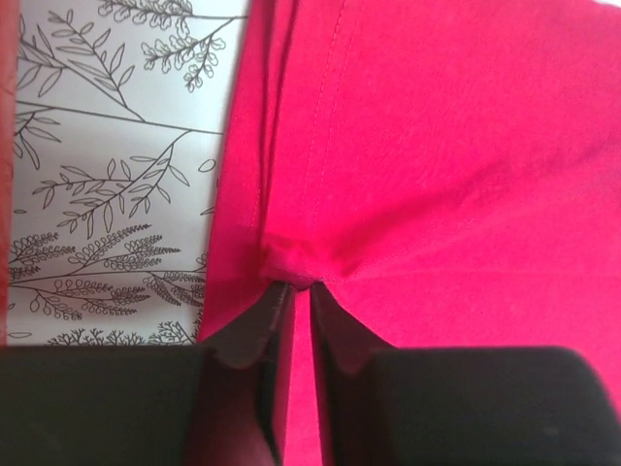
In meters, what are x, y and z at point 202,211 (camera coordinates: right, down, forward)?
(-0.036, -0.009, 0.135)

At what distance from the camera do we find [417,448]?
0.030 metres

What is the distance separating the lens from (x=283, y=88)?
0.122 meters

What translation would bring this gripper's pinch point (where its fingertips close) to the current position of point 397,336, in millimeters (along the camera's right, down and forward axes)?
(49, 32, 42)

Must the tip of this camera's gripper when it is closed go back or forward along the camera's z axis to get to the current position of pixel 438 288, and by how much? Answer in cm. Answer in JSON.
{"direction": "forward", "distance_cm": 3.7}

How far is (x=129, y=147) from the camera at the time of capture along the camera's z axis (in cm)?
11.9

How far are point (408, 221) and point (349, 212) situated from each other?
26 millimetres

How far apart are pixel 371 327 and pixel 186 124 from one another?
0.404 ft

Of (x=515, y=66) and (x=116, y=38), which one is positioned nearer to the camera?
(x=116, y=38)

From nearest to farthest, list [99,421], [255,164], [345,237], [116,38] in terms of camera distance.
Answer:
1. [99,421]
2. [116,38]
3. [255,164]
4. [345,237]

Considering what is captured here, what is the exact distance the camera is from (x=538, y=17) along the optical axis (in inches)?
5.56

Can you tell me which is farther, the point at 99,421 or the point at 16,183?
the point at 16,183

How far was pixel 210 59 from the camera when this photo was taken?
11.7cm

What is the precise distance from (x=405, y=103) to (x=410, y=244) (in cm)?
5.6

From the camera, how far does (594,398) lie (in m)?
0.031

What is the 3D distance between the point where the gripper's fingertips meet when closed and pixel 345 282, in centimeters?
2.6

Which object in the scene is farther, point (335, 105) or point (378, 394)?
point (335, 105)

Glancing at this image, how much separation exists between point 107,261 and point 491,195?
6.13 inches

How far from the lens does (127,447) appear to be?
29 mm

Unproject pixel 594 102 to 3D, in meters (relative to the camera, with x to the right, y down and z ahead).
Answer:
(0.128, -0.059, 0.166)

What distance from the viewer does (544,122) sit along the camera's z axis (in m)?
0.162

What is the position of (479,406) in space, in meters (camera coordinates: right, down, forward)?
(0.014, 0.014, 0.030)

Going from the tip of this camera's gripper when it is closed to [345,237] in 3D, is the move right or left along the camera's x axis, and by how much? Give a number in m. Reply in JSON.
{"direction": "right", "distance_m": 0.019}

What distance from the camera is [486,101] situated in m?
0.151

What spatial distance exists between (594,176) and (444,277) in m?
0.088

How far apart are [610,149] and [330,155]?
0.462 feet

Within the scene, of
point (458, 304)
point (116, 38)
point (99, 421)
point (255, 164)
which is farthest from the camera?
point (458, 304)
